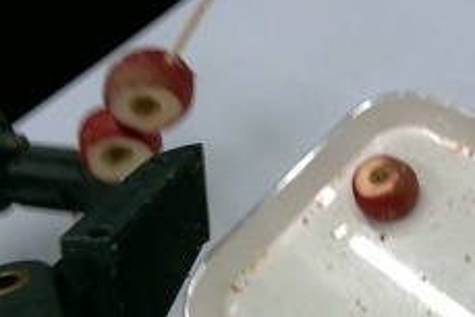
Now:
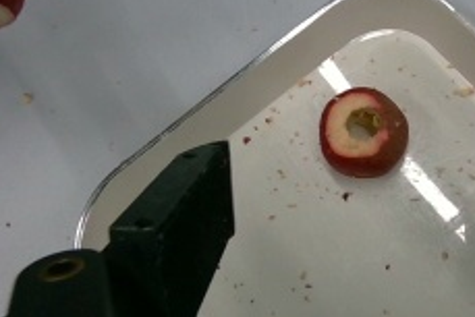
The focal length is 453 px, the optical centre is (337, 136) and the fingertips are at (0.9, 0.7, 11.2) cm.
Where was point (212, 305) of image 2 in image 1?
out of view
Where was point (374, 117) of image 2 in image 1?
[387, 168]
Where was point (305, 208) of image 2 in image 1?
[353, 254]
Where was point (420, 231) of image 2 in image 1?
[444, 246]
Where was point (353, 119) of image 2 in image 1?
[373, 174]
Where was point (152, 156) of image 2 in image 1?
[231, 248]
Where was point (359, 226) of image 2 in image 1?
[396, 255]
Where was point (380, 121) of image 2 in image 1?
[391, 169]
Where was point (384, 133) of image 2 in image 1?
[396, 175]
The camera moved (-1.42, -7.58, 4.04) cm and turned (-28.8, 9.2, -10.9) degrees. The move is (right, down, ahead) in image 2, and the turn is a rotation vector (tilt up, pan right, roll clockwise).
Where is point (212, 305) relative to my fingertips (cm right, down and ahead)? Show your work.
Match in image 1: out of view, so can't triangulate
Depth by eye ≈ 14.9 cm
Right of the camera = (x − centre x) × depth / focal length = (212 − 337) × 14.9 / 453 = -4.1 cm
Down from the camera = (y − centre y) × depth / focal length = (305 − 136) × 14.9 / 453 = 5.6 cm
From the fingertips = (right, down, depth) − fingertips = (-4.1, 5.6, 14.9) − (0.9, 0.7, 11.2) = (-5.0, 4.9, 3.7) cm
Between the fingers? no
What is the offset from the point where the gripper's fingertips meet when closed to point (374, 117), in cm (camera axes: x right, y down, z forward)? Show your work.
Match in image 1: (387, 168)
Lens distortion: small
With the camera's turn undone = (387, 168) rotated by (28.8, -9.2, 10.9) degrees = (330, -69)
Disparity in y = -69 − 117 = -186 px
Pixels from centre = -69 − 136 = -205 px
Depth = (focal length × move down − pixels from centre × move ahead) / disparity = (453 × (-7.58) − (-205) × 4.04) / (-186) = (-3433.74 − (-828.2)) / (-186) = -2605.54 / (-186) = 14.0 cm
Right of the camera = (x − centre x) × depth / focal length = (374 − 337) × 14.0 / 453 = 1.1 cm
Down from the camera = (y − centre y) × depth / focal length = (117 − 136) × 14.0 / 453 = -0.6 cm
From the fingertips = (right, down, depth) − fingertips = (1.1, -0.6, 14.0) − (0.9, 0.7, 11.2) = (0.2, -1.3, 2.8) cm
Between the fingers? no
